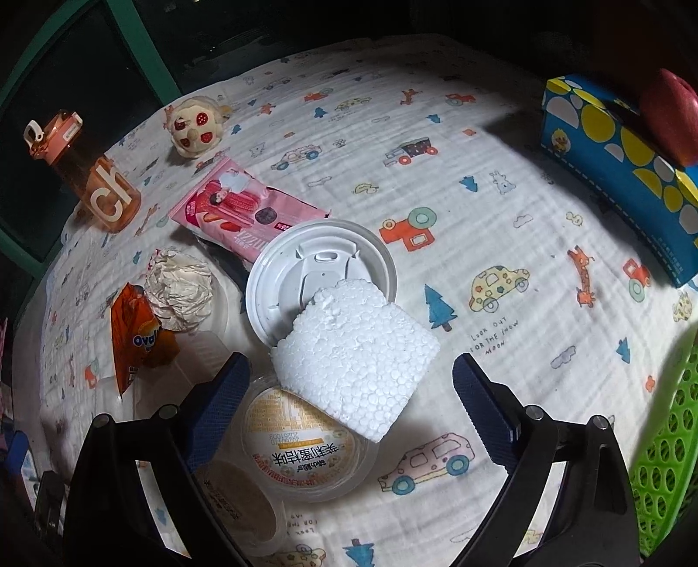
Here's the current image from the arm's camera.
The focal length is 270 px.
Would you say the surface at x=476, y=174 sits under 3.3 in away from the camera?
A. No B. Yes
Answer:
A
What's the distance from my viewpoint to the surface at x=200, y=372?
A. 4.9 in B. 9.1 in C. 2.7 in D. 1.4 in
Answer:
A
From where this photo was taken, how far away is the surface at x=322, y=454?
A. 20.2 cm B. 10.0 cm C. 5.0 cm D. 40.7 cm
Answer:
B
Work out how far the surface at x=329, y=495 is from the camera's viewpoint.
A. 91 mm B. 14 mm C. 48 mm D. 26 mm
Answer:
A
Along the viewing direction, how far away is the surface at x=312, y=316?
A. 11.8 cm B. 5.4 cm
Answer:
A
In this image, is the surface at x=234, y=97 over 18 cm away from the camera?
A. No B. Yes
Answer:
B
